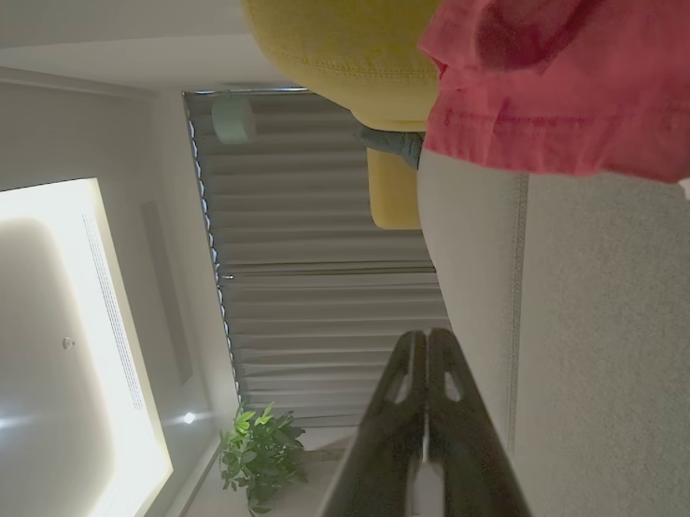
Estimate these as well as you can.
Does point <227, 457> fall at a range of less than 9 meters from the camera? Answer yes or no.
Yes.

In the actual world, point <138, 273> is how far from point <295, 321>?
Roughly 1.28 meters.

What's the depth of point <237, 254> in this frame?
Roughly 4.16 meters.

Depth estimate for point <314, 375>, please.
Roughly 4.35 meters.

